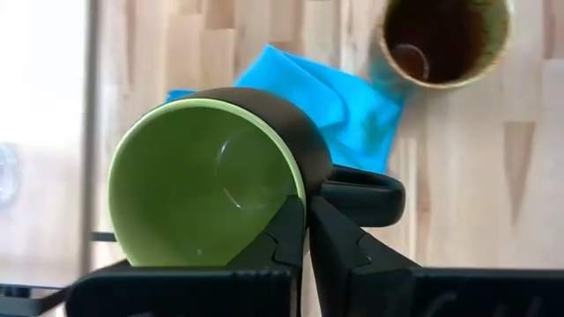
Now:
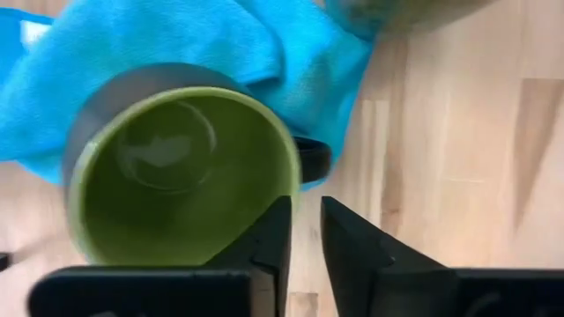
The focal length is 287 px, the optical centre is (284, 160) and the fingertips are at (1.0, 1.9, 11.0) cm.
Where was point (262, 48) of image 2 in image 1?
[335, 105]
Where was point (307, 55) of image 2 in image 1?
[363, 111]
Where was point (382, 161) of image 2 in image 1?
[414, 176]
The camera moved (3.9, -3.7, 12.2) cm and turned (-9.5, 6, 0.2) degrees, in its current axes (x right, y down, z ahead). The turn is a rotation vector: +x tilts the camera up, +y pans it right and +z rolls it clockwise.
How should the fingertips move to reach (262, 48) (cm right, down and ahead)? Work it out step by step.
In image 1: (335, 105)
Lens distortion: small
Corrected for the turn = (335, 105) rotated by (9.5, -6, -0.2) degrees = (306, 54)
Parallax in x = 306 - 262 = 44 px
Pixels from centre = 306 - 284 = 22 px
Depth = (focal length * move right - pixels from centre * move ahead) / parallax = (287 * 3.9 - 22 * 12.2) / 44 = (1119.3 - 268.4) / 44 = 850.9 / 44 = 19.3 cm
Right of the camera = (x - centre x) * depth / focal length = (262 - 284) * 19.3 / 287 = -1.5 cm
Down from the camera = (y - centre y) * depth / focal length = (48 - 160) * 19.3 / 287 = -7.5 cm
From the fingertips = (right, down, depth) - fingertips = (-1.5, -7.5, 19.3) - (1.0, 1.9, 11.0) = (-2.5, -9.4, 8.3) cm
Is that point where the fingertips would close? no
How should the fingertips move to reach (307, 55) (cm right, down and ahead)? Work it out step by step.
In image 1: (363, 111)
Lens distortion: small
Corrected for the turn = (363, 111) rotated by (9.5, -6, -0.2) degrees = (334, 62)
Parallax in x = 334 - 307 = 27 px
Pixels from centre = 334 - 284 = 50 px
Depth = (focal length * move right - pixels from centre * move ahead) / parallax = (287 * 3.9 - 50 * 12.2) / 27 = (1119.3 - 610) / 27 = 509.3 / 27 = 18.9 cm
Right of the camera = (x - centre x) * depth / focal length = (307 - 284) * 18.9 / 287 = 1.5 cm
Down from the camera = (y - centre y) * depth / focal length = (55 - 160) * 18.9 / 287 = -6.9 cm
From the fingertips = (right, down, depth) - fingertips = (1.5, -6.9, 18.9) - (1.0, 1.9, 11.0) = (0.5, -8.8, 7.9) cm
Is that point where the fingertips would close? no
